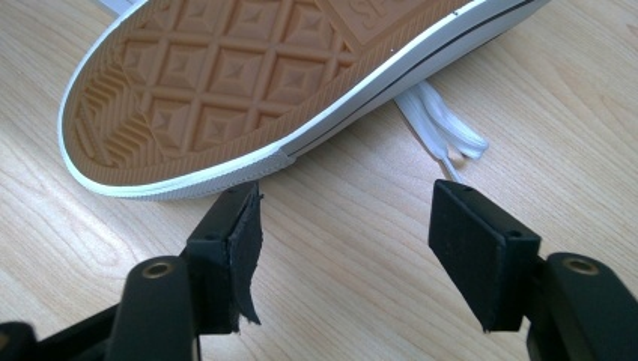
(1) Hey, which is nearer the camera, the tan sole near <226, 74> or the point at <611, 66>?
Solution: The tan sole near <226, 74> is closer to the camera.
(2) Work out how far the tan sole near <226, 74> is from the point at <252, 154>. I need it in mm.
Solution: Approximately 34 mm.
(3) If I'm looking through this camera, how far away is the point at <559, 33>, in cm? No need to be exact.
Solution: Depth: 20 cm.
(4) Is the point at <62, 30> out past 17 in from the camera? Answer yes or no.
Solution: No.
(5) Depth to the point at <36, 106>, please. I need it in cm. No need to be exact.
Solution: Maybe 18 cm.
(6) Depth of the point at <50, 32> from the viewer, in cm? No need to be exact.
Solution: Close to 19 cm.
